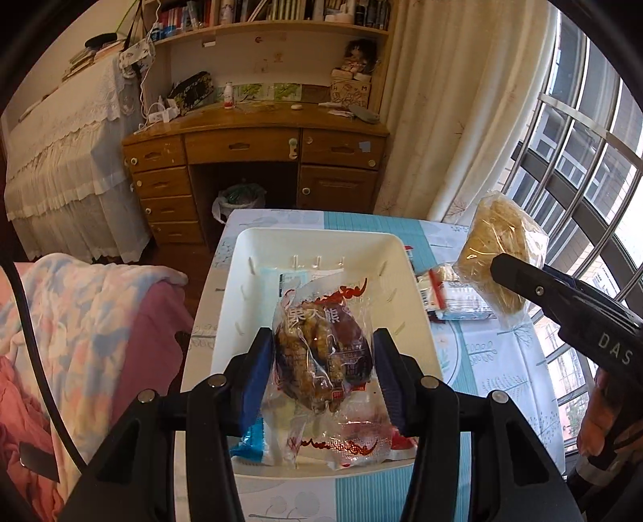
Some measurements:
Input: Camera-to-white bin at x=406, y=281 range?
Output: 338 mm
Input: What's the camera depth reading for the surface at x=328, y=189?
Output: 1041 mm
